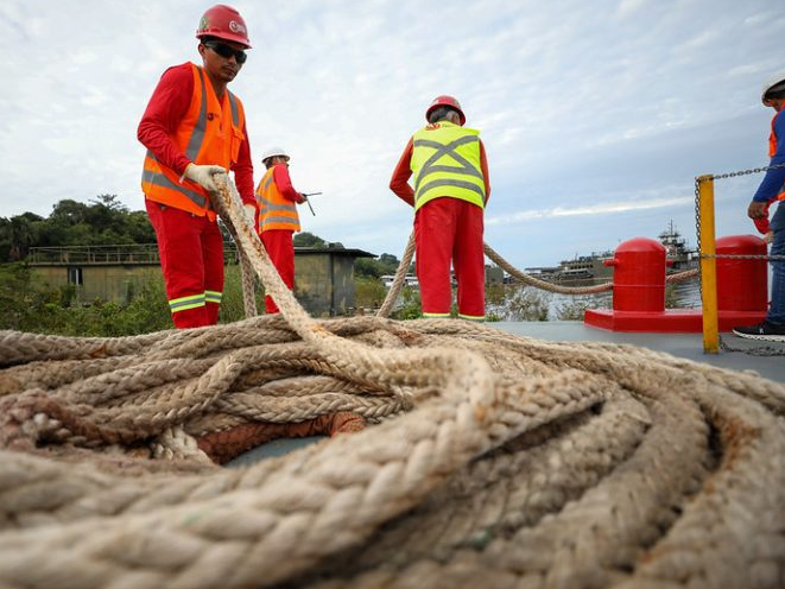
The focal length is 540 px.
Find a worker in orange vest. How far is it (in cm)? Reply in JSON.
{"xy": [194, 164], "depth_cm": 268.4}
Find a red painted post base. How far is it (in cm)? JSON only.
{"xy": [666, 318], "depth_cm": 400.3}
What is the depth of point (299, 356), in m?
2.002
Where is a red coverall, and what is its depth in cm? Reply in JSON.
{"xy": [179, 225], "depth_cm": 279.6}
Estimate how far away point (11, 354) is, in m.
1.810
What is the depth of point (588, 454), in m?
1.443
